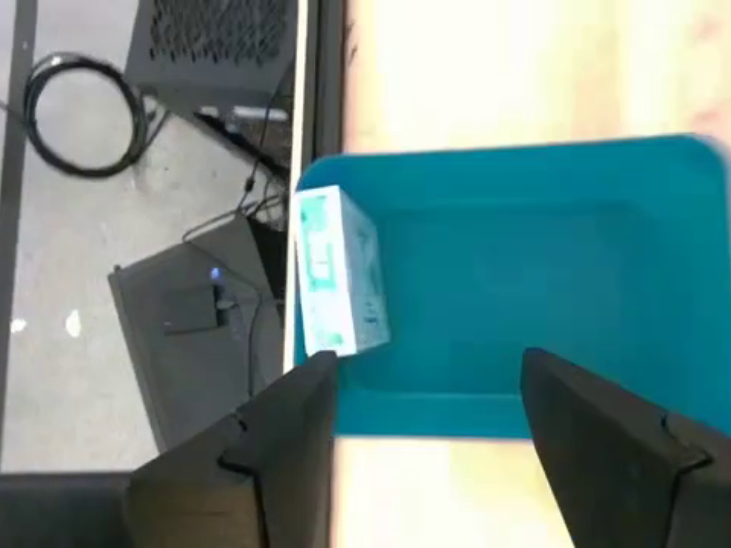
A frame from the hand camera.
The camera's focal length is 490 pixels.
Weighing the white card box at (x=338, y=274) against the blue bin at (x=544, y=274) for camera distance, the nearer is the white card box.
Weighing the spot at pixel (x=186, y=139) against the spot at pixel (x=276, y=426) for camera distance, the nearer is the spot at pixel (x=276, y=426).
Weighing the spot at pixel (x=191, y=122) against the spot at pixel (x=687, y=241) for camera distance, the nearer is the spot at pixel (x=687, y=241).
